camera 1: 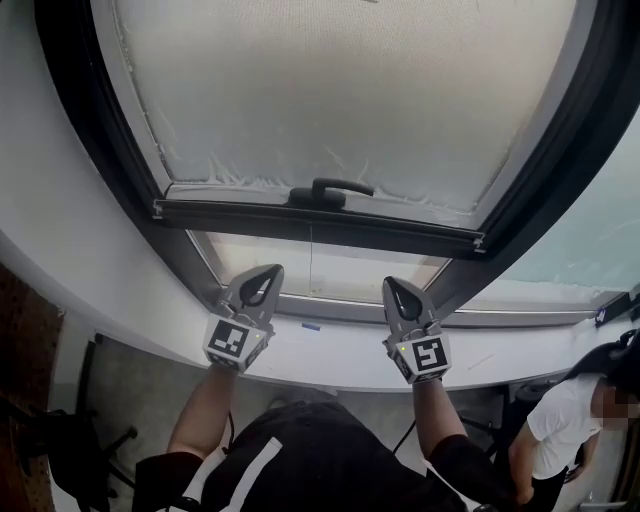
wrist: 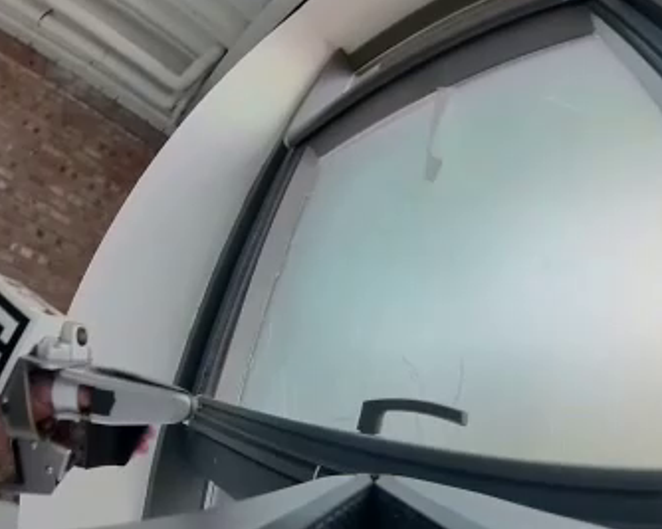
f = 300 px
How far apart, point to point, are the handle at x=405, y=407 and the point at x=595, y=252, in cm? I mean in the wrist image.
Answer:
about 26.4 centimetres
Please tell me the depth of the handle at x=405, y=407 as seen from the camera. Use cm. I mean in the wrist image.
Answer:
about 29.4 centimetres
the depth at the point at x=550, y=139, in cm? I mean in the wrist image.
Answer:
about 35.5 centimetres
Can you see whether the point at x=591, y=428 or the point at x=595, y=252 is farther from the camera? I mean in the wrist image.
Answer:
the point at x=595, y=252
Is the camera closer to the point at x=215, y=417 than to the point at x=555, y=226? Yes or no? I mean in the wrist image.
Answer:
no
